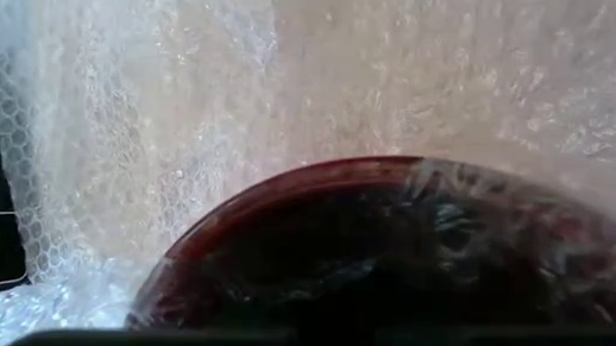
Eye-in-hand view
<question>If I'm looking through this camera, how far away is the spot at pixel (x=453, y=64)?</question>
<answer>approximately 13.4 centimetres</answer>
<question>Quick one: depth of the spot at pixel (x=526, y=86)?</question>
<answer>approximately 12.5 centimetres</answer>
<question>Distance of the spot at pixel (x=27, y=90) from the lens?</question>
<answer>approximately 22.1 centimetres</answer>
